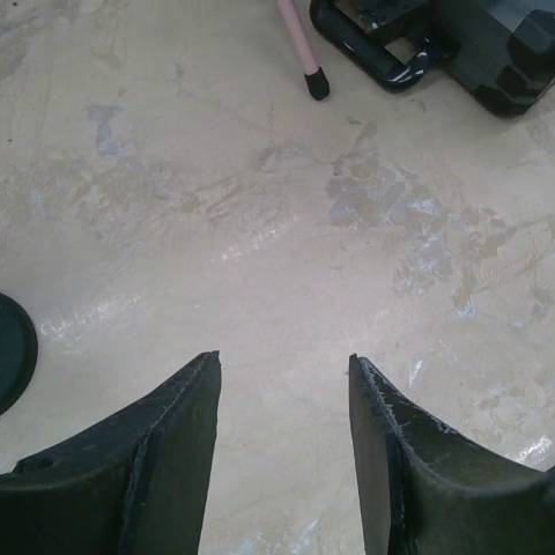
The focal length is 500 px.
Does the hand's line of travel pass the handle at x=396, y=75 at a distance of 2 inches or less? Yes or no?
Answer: no
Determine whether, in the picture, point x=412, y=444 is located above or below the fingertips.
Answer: below
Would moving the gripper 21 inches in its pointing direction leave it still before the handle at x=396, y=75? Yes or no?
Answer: no
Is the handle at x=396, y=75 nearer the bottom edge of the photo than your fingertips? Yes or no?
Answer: no
